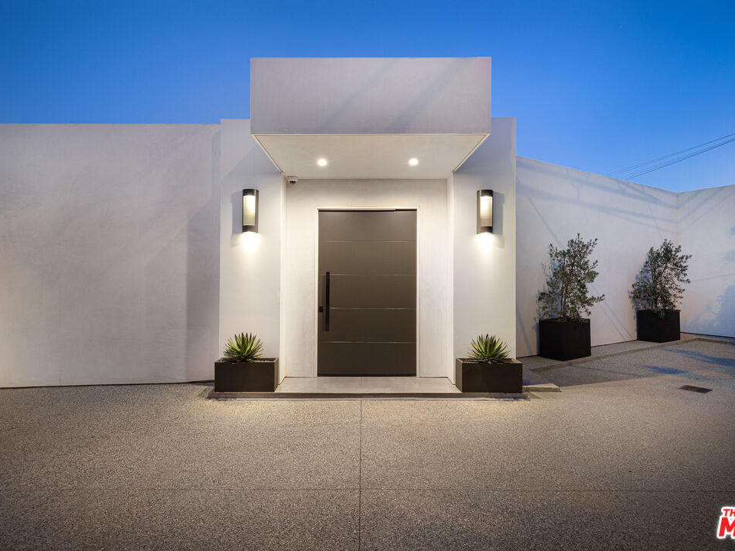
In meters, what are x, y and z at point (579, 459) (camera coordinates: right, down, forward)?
(1.57, 1.36, 2.59)

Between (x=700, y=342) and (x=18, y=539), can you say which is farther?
(x=700, y=342)

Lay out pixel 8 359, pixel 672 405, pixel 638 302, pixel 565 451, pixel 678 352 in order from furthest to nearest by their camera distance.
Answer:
pixel 638 302, pixel 678 352, pixel 8 359, pixel 672 405, pixel 565 451

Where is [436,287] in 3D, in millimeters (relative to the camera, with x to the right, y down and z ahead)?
(903, 155, 4600)

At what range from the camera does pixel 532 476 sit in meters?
2.36

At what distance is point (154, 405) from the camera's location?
3.79m

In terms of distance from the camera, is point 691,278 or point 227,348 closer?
point 227,348

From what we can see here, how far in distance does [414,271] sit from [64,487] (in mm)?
3799

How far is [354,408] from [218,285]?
8.22 ft

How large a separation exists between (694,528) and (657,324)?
7.01m

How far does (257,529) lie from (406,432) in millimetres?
1515

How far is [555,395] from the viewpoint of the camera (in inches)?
161

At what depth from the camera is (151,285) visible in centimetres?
463

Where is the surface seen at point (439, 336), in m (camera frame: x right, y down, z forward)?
(0.94, 0.80, 4.59)

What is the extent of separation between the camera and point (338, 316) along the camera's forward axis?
4.62 meters

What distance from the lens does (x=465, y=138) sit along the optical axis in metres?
3.41

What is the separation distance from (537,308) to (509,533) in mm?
4971

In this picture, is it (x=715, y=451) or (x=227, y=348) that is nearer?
(x=715, y=451)

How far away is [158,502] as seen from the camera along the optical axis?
206 cm

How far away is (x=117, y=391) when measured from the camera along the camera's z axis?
4.30 metres

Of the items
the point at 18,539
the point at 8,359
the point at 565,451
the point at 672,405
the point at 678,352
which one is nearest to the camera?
the point at 18,539

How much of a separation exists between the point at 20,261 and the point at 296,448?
180 inches

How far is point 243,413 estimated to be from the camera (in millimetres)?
3494
